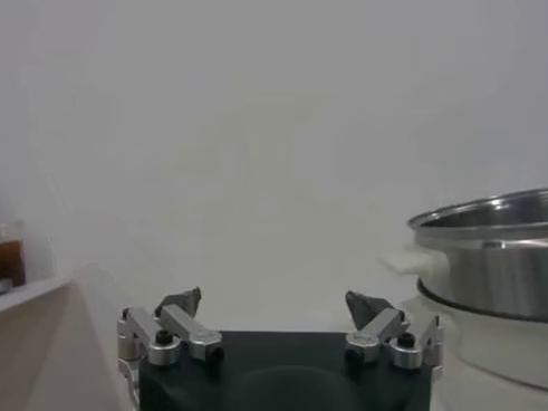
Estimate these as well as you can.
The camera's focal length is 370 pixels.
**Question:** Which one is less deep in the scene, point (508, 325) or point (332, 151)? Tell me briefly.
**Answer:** Point (508, 325) is closer to the camera.

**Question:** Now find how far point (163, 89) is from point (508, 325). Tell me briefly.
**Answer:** My estimate is 670 millimeters.

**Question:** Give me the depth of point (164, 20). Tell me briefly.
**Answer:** Roughly 714 millimeters.

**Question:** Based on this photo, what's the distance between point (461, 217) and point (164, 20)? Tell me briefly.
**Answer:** Just about 634 millimeters.

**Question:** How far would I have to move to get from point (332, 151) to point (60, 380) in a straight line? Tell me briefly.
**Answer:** About 736 millimeters, straight-line.

